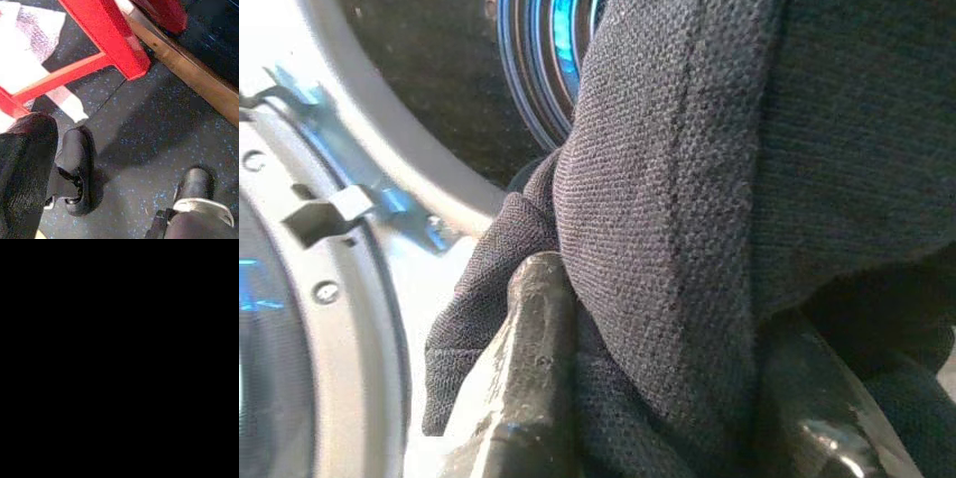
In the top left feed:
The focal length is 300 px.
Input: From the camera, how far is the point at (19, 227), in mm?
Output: 68 mm, roughly.
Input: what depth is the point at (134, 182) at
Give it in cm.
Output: The depth is 67.2 cm.
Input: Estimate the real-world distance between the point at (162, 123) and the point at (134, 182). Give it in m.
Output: Just about 0.146 m.
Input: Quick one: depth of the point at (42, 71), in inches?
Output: The point at (42, 71) sits about 31.2 in away.
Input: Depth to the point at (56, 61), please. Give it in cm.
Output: 78.3 cm or so.
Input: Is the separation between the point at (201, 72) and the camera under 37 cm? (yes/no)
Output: no
